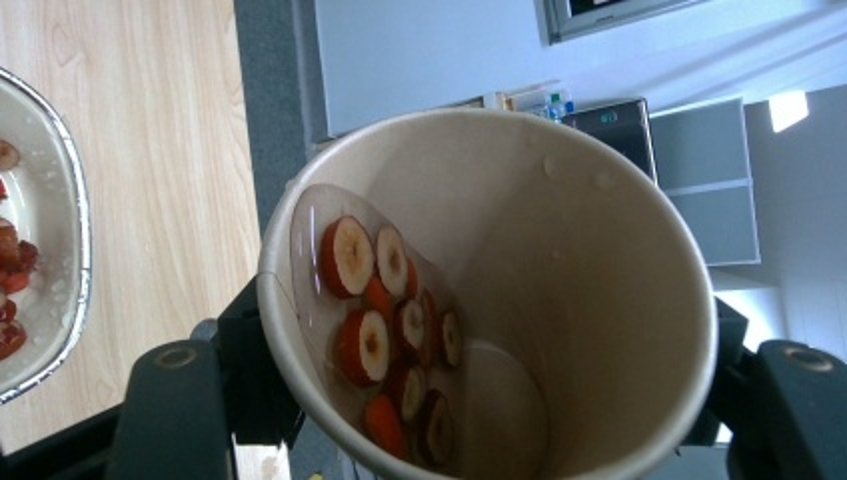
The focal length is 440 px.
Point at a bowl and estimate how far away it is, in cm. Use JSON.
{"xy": [552, 235], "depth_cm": 10.9}
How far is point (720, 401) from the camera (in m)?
0.071
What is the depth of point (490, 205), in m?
0.116
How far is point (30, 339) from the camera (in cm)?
18.8
